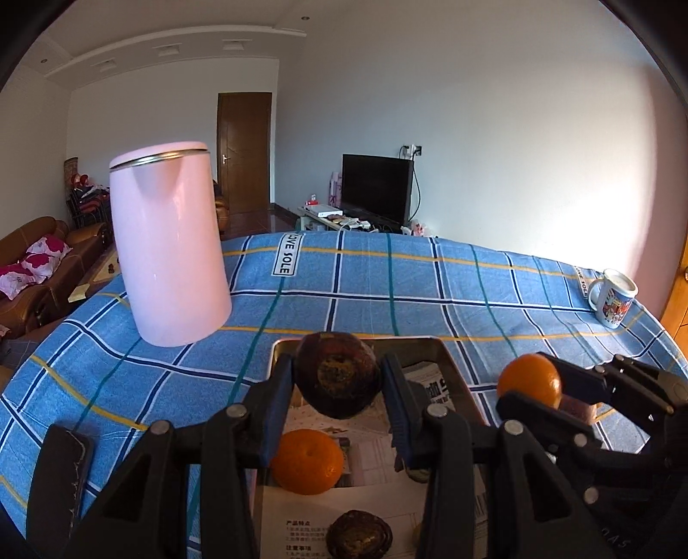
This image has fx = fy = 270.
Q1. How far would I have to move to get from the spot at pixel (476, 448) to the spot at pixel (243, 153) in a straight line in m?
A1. Approximately 4.49m.

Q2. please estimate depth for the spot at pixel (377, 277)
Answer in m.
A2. Depth: 0.38m.

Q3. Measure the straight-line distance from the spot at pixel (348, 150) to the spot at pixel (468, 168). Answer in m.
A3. roughly 1.28m

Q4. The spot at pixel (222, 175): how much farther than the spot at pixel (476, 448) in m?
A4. Something like 3.52m.

